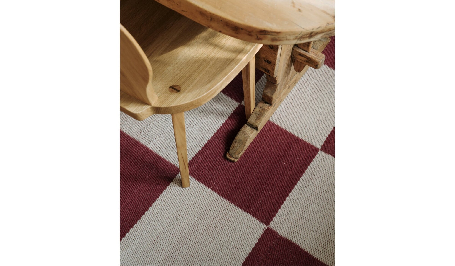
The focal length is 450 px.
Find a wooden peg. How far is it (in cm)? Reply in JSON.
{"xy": [308, 58], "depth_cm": 138.2}
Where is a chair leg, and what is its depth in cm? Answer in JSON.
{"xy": [181, 147], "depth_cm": 131.0}
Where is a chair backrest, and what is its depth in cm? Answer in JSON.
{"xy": [134, 69], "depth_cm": 95.6}
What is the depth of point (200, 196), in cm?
144.9
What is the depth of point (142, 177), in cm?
147.3
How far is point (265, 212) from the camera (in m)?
1.429
